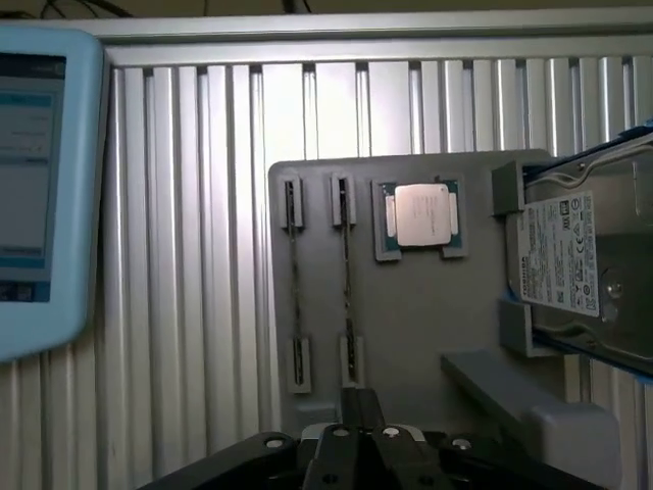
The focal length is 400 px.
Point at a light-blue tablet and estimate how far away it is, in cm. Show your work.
Position in the image: (53, 68)
Opposite edges: (54, 29), (54, 346)
Span in the image = 346 − 29 = 317 px
True span ≈ 21.0 cm
Distance from the camera = focal length × true span / span in the image = 400 × 21.0 / 317 = 26.5 cm
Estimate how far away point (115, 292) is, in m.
0.295
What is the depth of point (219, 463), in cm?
9.1
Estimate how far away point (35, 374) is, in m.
0.293
